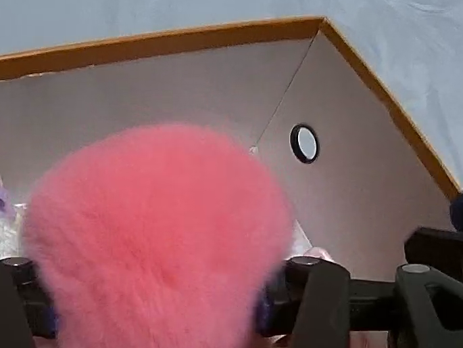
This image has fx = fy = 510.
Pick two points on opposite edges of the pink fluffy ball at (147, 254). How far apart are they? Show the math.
Real size: about 6.2 cm
Opposite edges: (31, 259), (290, 250)
Apparent size = sqrt((290 - 31)^2 + (259 - 250)^2) = 259 px
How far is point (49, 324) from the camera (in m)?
0.099
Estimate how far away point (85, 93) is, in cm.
22.4
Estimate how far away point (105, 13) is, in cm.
41.5
